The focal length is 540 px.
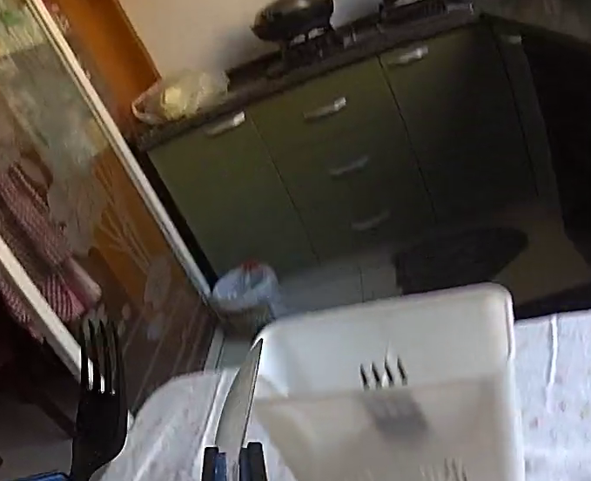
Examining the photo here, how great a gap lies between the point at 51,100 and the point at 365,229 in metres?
1.160

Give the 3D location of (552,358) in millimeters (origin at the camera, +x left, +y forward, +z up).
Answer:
(-217, 405, -88)

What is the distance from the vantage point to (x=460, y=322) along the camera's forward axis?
269 mm

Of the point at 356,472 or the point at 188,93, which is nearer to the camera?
the point at 356,472

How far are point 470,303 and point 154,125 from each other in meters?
1.763

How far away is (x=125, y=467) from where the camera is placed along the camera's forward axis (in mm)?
490

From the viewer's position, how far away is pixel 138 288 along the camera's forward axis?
1.574m

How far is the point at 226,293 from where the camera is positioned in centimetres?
193.5

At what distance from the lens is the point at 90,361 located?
186 mm

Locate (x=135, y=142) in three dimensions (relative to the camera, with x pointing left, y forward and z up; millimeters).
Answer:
(553, 1827, 359)

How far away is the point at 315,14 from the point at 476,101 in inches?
24.37

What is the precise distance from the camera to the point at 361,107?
1.742 m

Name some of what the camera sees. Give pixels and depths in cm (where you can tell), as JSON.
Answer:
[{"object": "holder", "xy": [437, 459], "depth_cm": 25.5}, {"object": "clear plastic spoon", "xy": [238, 403]}]

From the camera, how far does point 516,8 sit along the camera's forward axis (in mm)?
1407

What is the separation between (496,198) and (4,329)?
70.30 inches

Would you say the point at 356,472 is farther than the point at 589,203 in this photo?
No

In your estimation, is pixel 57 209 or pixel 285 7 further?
pixel 285 7

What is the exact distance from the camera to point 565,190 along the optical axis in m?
1.474
